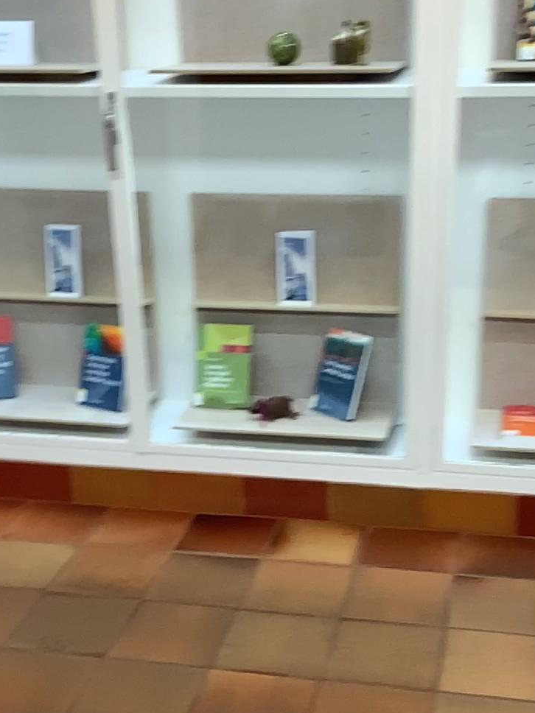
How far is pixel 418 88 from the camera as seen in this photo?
3140 millimetres

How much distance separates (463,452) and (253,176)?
968 millimetres

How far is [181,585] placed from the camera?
2899mm

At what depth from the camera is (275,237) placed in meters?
3.37

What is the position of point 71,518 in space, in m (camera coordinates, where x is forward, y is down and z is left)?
(3.25, 0.45, 0.55)

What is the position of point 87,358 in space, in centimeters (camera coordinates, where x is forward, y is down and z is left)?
(329, 1, 50)

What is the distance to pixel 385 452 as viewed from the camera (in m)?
3.23

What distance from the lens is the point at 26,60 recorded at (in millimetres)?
3252

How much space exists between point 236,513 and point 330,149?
1039mm

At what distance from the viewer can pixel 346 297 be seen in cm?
338

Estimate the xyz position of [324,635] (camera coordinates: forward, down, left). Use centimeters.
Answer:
(266, 64, -13)

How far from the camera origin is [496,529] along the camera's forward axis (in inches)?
122

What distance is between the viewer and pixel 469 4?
9.98 ft

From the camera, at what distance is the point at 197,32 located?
3176 millimetres
